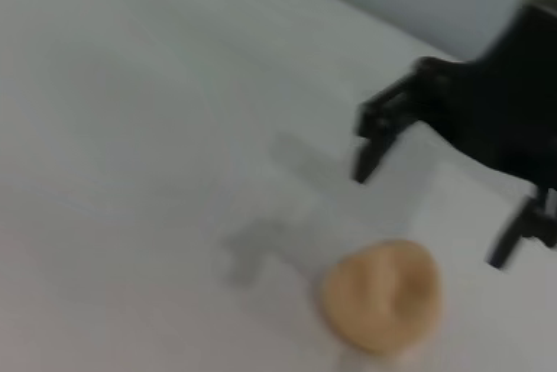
| width of the pastry in scene | 0.06 metres |
| the pastry depth (from camera) | 0.44 metres |
